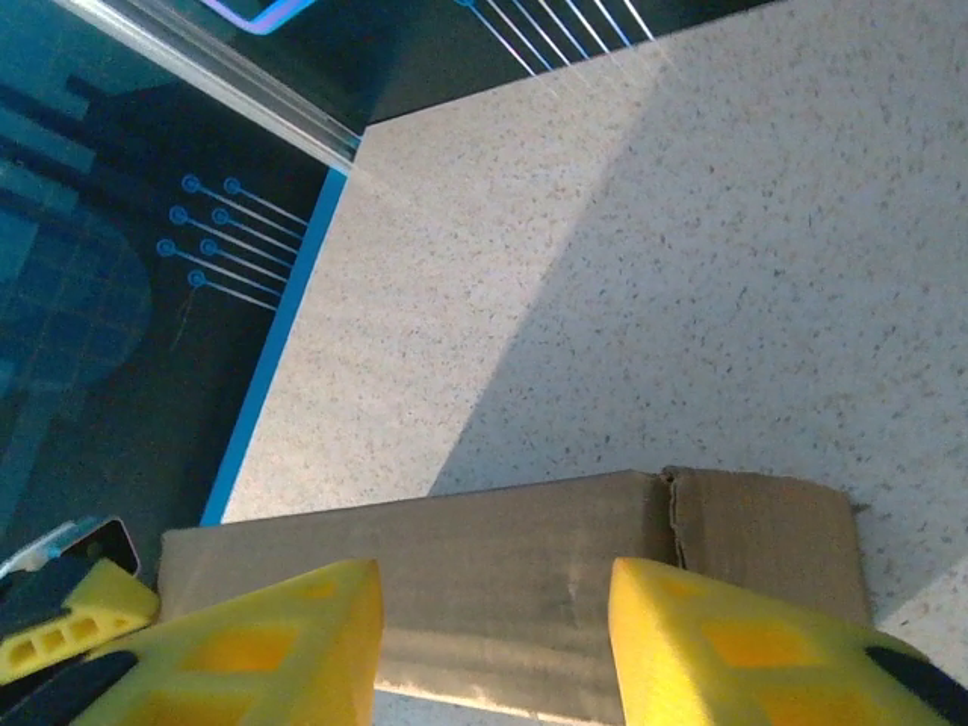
Q1. How deep is the cardboard at pixel 495,575 relative to the fingertips, in the gripper's pointing direction, in cm?
A1. 4.1cm.

Q2. Is the robot's tool lined up with the cardboard at pixel 495,575, allowing 2.4cm of error? Answer yes or no.
A2. No.

